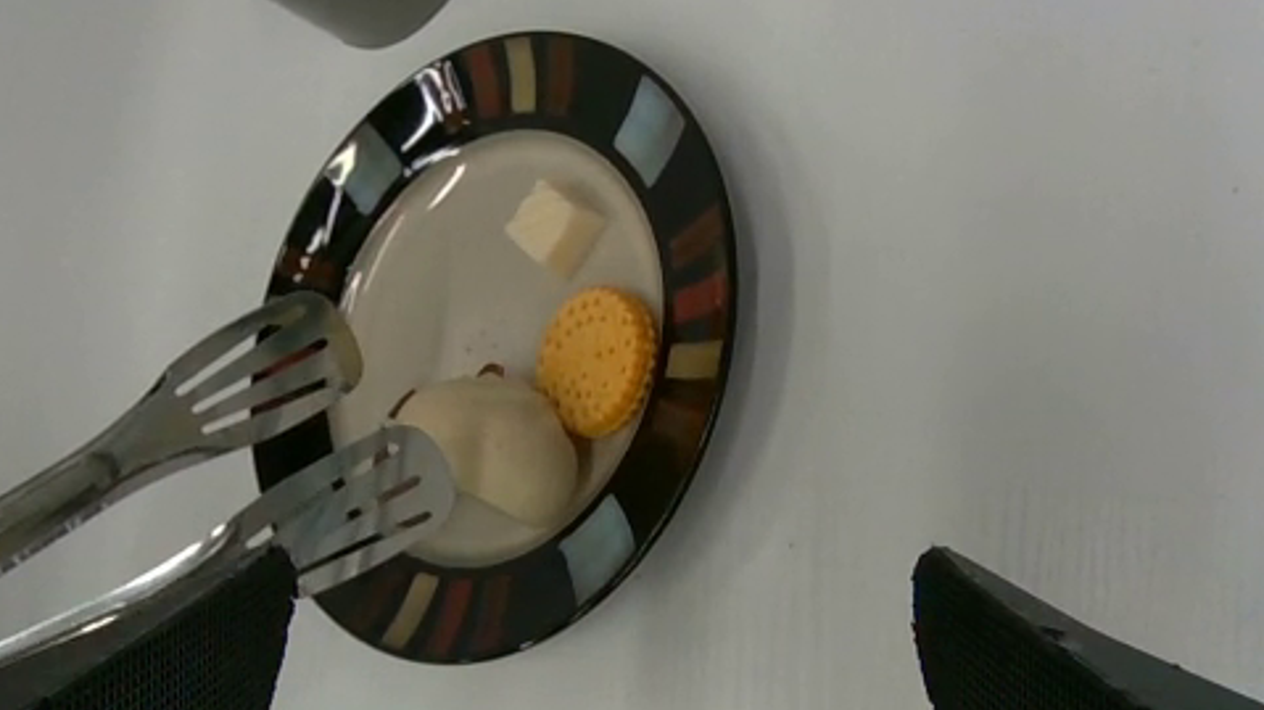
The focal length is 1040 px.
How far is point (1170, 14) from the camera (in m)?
0.267
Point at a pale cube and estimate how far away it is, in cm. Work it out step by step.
Pixel: (552, 225)
Edge pixels: (521, 205), (588, 253)
Span in the image = √((588 - 521)² + (253 - 205)²) = 82 px
Real span ≈ 2.9 cm
Distance from the camera = focal length · real span / span in the image = 1040 · 2.9 / 82 = 36.8 cm
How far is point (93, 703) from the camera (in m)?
0.093
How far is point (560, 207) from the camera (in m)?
0.348
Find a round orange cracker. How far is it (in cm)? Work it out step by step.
Pixel: (597, 357)
Edge pixels: (574, 435), (622, 289)
Span in the image = √((622 - 574)² + (435 - 289)²) = 154 px
Real span ≈ 4.8 cm
Distance from the camera = focal length · real span / span in the image = 1040 · 4.8 / 154 = 32.4 cm
